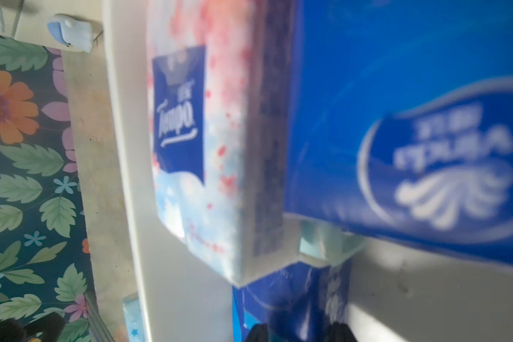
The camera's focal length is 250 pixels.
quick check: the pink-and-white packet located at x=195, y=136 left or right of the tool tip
left

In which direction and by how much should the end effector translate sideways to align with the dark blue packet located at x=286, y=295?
0.001 meters left

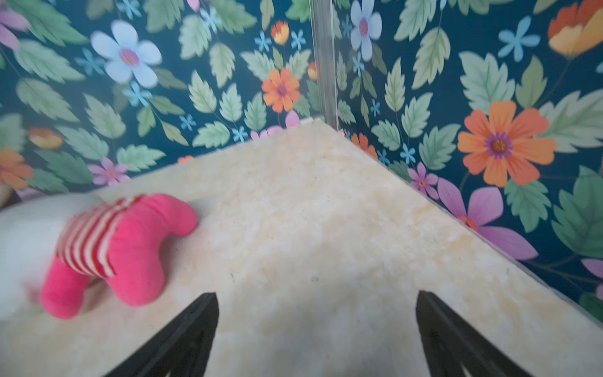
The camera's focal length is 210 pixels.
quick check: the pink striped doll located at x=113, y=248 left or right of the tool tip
left

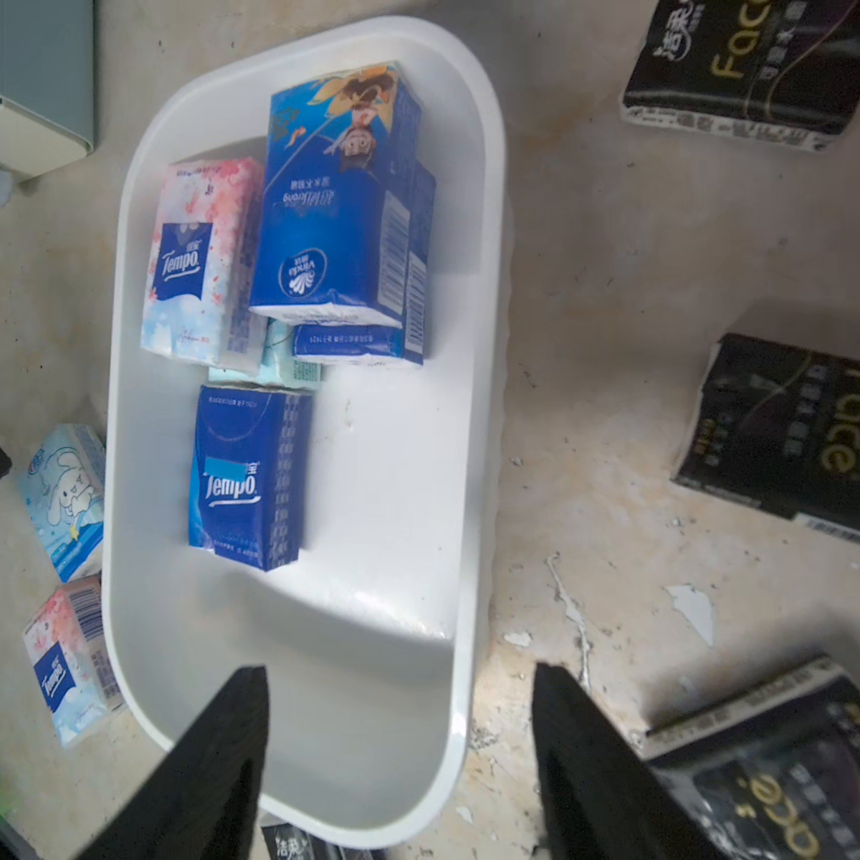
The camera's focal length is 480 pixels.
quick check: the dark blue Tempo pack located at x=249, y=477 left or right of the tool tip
left

